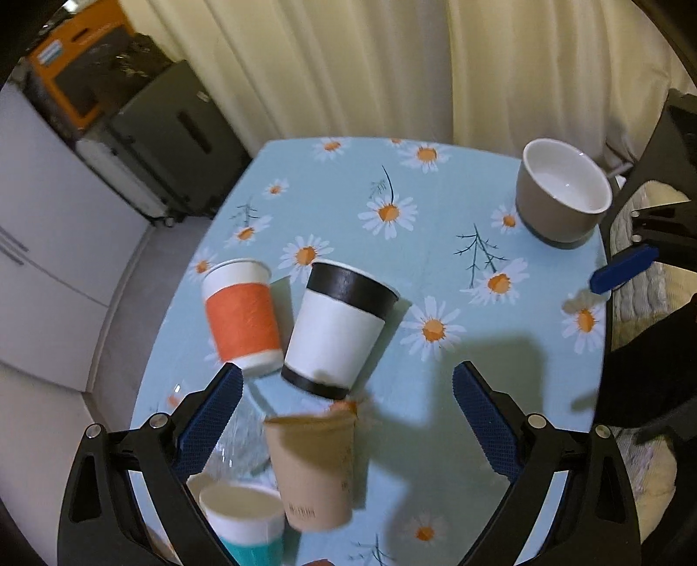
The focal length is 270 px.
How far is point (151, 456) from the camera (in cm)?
4.8
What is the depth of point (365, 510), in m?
0.17
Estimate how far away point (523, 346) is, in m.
0.19
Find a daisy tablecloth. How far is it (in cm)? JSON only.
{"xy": [440, 244], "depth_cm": 24.8}
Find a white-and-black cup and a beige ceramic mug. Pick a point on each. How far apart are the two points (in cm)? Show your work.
White-and-black cup: pixel (338, 333), depth ≈ 17.8 cm
Beige ceramic mug: pixel (562, 194), depth ≈ 20.8 cm
Offset in the image plane ≈ 27.0 cm
Depth offset = 20.8 - 17.8 = 3.0 cm
Distance = sqrt(offset in the image plane^2 + depth offset^2) = sqrt(27.0^2 + 3.0^2) = 27.2 cm
